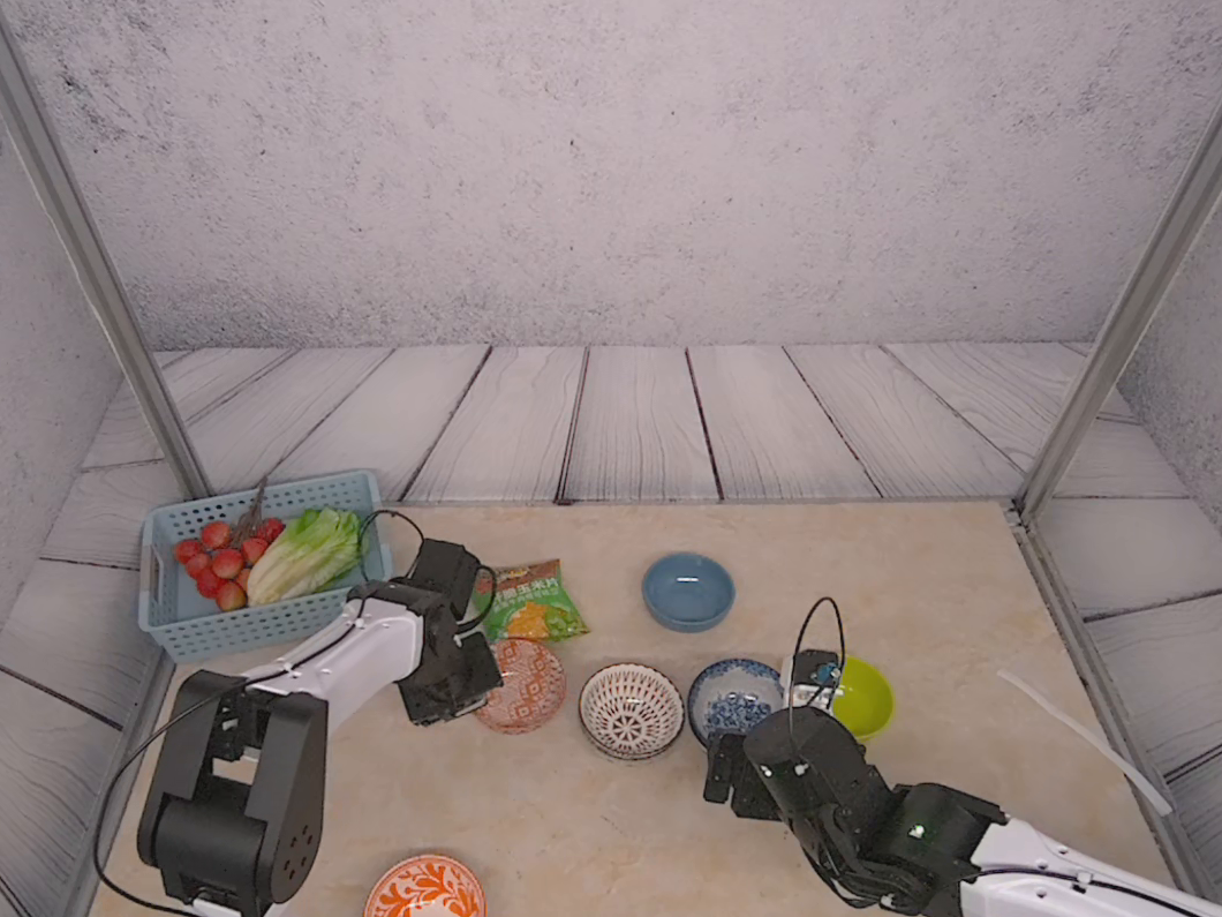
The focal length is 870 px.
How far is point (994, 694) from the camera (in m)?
1.04
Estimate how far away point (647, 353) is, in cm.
108.7
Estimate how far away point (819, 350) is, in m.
1.09
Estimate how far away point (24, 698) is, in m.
0.87
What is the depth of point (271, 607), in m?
1.04
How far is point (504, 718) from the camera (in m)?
1.00
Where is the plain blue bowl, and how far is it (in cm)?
(687, 592), 111.3 cm
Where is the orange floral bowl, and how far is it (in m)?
(424, 916), 0.854 m
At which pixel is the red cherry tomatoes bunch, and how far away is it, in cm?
(217, 562), 112.2 cm
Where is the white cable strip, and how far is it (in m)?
(1133, 780), 0.966 m
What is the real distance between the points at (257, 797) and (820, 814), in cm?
37.4
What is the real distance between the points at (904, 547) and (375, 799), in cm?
76.7
